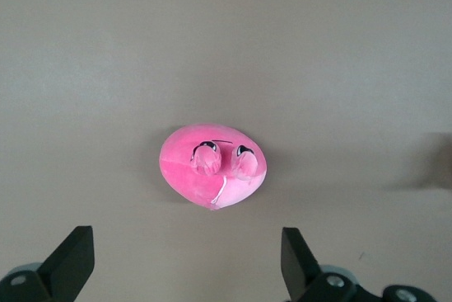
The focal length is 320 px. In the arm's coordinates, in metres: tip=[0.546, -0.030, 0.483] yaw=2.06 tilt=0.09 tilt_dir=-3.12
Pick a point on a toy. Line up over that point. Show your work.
Toy: at (211, 162)
Where the gripper would land: (192, 166)
Offset right in the image ~ 0.027 m
Offset up in the image ~ 0.006 m
Image right, in the arm's axes = (cos(yaw), sin(yaw)) = (cos(2.06), sin(2.06)) = (-0.470, 0.883)
Image up, in the arm's axes = (-sin(yaw), cos(yaw)) = (-0.883, -0.470)
Move = offset right * image right + offset up * image up = 0.027 * (-0.470, 0.883) + 0.006 * (-0.883, -0.470) = (-0.018, 0.021) m
New position = tip + move = (0.546, -0.030) + (-0.018, 0.021) = (0.528, -0.009) m
Distance to move = sqrt((-0.018)**2 + 0.021**2) = 0.028 m
Lined up before the move (within 0.02 m)? 0.028 >= 0.02, so no
